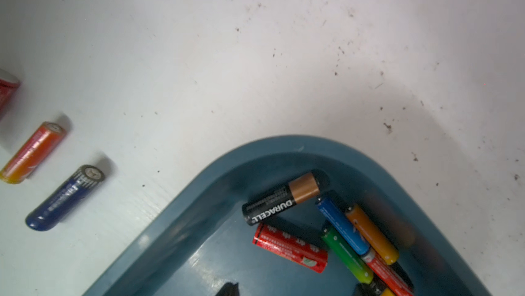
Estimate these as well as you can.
i wonder if the black Duracell is wider than 0.03 m
Yes or no? -> No
what is distance of the black Duracell to the camera
I need it in meters. Leave out the unit. -> 0.126
What is the longest measurement of the black Duracell? I need it in meters. Leave out the unit. -> 0.050
